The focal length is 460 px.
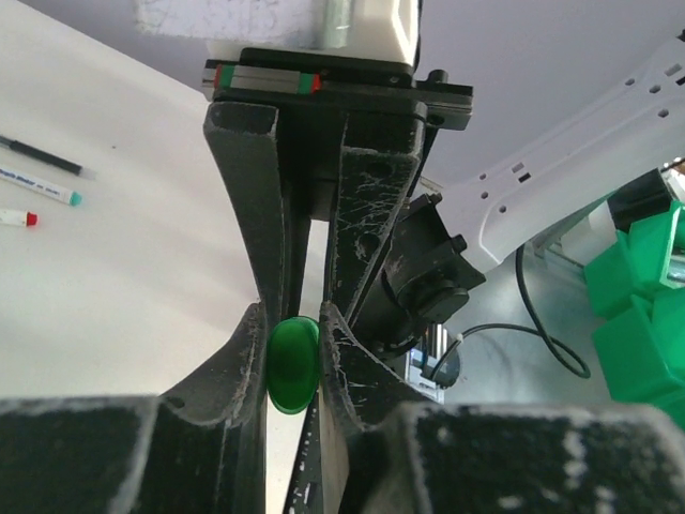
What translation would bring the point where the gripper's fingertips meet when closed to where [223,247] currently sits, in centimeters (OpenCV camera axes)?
(-9.9, -2.7, 28.1)

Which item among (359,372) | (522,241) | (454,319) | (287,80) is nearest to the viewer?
(359,372)

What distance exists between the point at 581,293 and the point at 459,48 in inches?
15.08

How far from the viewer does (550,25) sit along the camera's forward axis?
1.817 ft

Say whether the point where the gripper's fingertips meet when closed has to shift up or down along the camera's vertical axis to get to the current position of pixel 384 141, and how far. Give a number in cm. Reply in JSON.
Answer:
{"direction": "up", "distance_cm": 4.9}

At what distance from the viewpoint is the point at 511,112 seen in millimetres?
626

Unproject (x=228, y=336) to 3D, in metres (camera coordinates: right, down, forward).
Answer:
(-0.096, 0.067, 0.378)

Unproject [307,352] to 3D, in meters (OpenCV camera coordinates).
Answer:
(-0.009, 0.025, 0.120)

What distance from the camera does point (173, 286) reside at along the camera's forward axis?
0.38 m

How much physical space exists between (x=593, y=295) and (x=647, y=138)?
1.465 ft

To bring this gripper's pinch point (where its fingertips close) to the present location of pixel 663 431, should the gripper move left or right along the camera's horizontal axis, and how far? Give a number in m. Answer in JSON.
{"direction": "right", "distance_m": 0.038}

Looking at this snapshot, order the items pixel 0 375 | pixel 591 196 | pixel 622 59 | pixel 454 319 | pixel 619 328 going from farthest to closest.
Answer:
pixel 619 328, pixel 622 59, pixel 454 319, pixel 591 196, pixel 0 375

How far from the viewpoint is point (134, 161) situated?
440 millimetres

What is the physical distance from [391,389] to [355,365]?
0.51 inches

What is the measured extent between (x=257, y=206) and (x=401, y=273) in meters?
0.26

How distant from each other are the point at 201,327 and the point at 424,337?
0.22 meters

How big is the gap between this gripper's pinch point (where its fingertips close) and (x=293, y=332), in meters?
0.03

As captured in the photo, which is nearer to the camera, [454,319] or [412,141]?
[412,141]

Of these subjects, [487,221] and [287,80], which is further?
[487,221]

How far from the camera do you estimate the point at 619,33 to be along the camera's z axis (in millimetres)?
549

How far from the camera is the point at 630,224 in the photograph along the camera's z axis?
2.352 ft

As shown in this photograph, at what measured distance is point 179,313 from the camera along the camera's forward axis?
1.209 ft

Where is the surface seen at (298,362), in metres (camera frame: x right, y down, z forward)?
(-0.012, 0.027, 0.118)

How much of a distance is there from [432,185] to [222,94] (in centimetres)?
57.1

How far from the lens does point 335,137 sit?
133mm

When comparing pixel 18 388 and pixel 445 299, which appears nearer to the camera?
pixel 18 388

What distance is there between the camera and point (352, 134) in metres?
0.13
